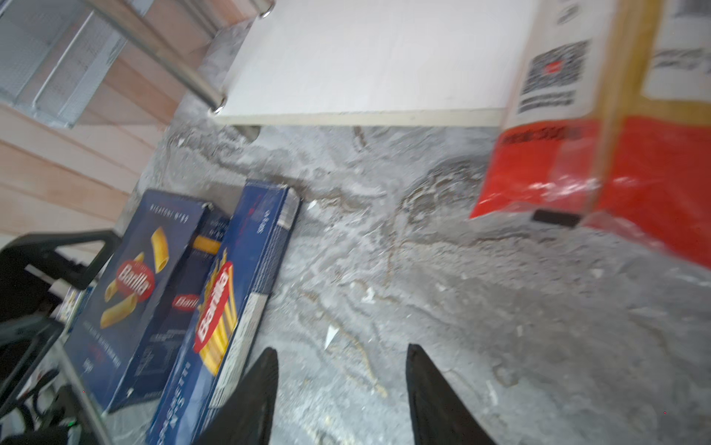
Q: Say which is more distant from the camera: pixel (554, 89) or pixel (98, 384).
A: Pixel (98, 384) lies farther out.
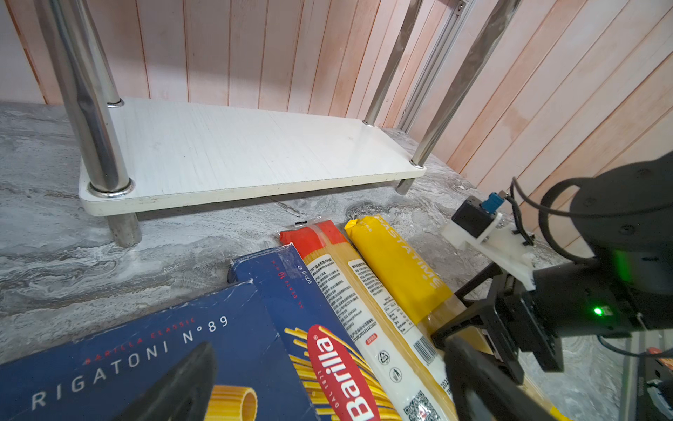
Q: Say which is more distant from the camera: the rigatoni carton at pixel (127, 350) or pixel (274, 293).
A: Pixel (274, 293) lies farther out.
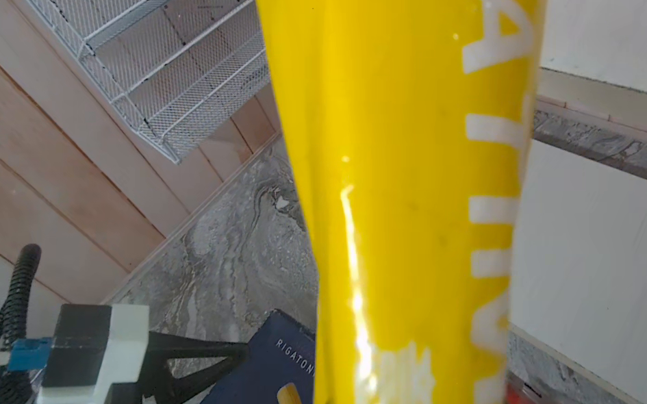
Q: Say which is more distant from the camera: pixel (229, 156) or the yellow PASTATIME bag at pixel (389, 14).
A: Pixel (229, 156) lies farther out.
